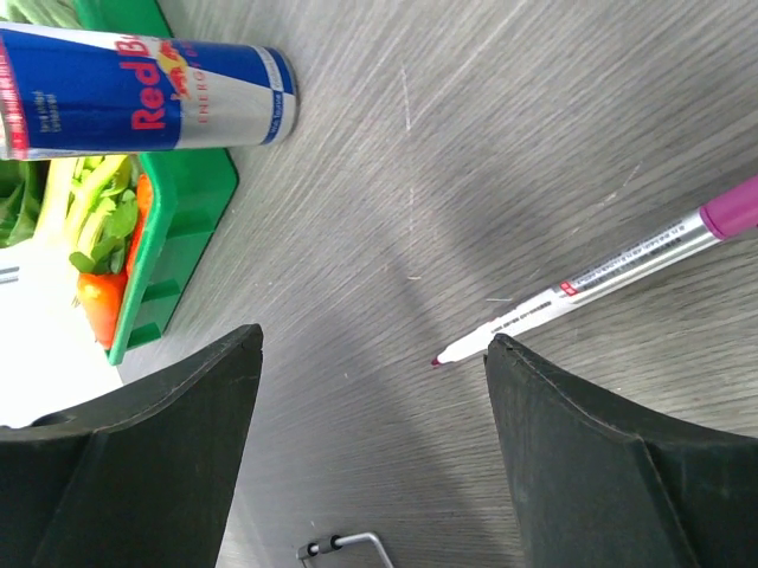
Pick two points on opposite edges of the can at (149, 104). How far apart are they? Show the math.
Physical span ~ 4.9 cm
Edges: (149, 37), (149, 150)
Span in pixels = 150 - 37 = 113 px
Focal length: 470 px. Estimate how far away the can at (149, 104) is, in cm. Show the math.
Distance from the camera = focal length * physical span / span in pixels = 470 * 4.9 / 113 = 20.4 cm
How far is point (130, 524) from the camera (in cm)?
7.3
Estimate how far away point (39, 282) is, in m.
0.46
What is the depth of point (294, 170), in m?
0.28
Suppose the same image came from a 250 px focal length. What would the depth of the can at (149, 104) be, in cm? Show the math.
Distance from the camera = focal length * physical span / span in pixels = 250 * 4.9 / 113 = 10.8 cm
